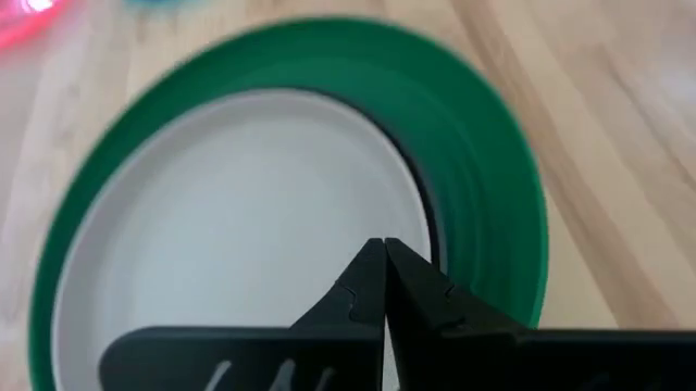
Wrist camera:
**How far is the surface at (x=543, y=46) located from the surface at (x=286, y=261)? Use a full sentence.**
The distance separating the surface at (x=543, y=46) and the surface at (x=286, y=261) is roughly 22.4cm.

**Which of the two, the surface at (x=60, y=152) or the surface at (x=129, y=291), is further from the camera? Use a full sentence.**
Seen from the camera, of the surface at (x=60, y=152) and the surface at (x=129, y=291) the further one is the surface at (x=60, y=152).

**How far away does the surface at (x=560, y=289) sit from the point where this was shot? Use a full sentence.**
Looking through the camera, the surface at (x=560, y=289) is about 17.9cm away.

**What's the distance to the surface at (x=543, y=46) from the camera position? Use a full sentence.**
The surface at (x=543, y=46) sits 24.1cm from the camera.

